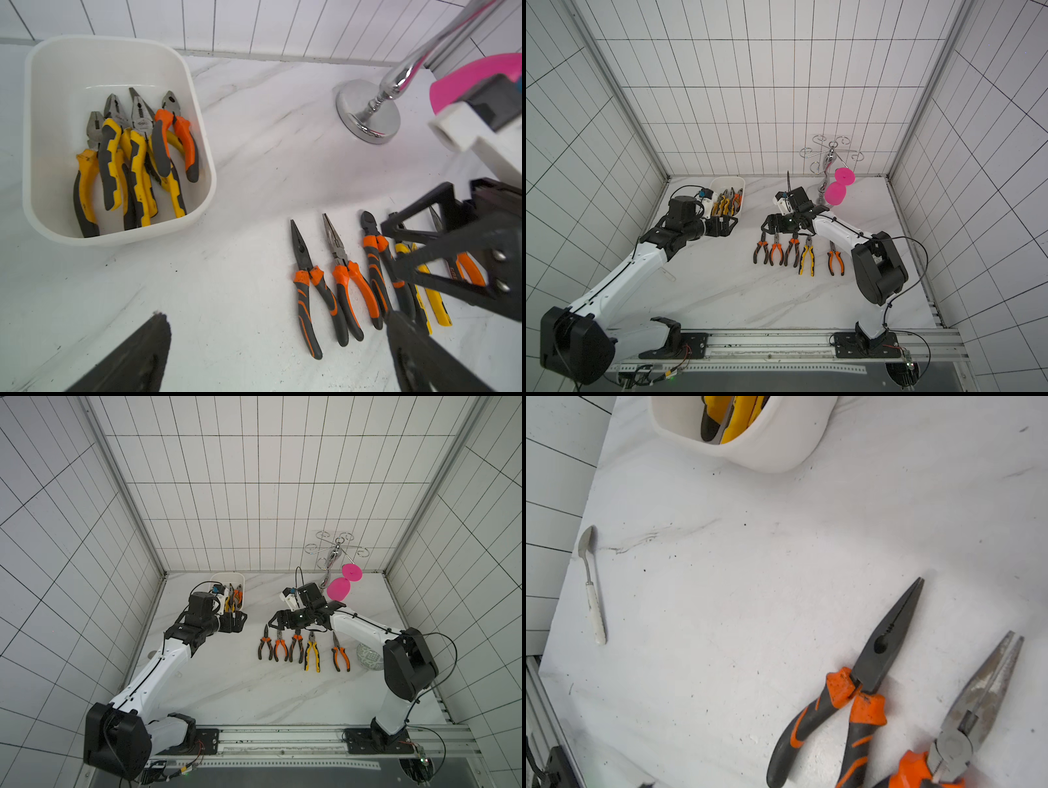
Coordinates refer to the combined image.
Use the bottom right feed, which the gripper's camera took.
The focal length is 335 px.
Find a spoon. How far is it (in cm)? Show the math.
Pixel: (594, 606)
Edges: (585, 530), (597, 643)
Span in the image = √((597 - 585)² + (643 - 530)²) = 114 px
True span ≈ 16.1 cm
Depth = focal length · true span / span in the image = 335 · 16.1 / 114 = 47.3 cm
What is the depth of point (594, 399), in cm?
51.7
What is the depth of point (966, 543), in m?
0.186
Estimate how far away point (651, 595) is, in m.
0.374
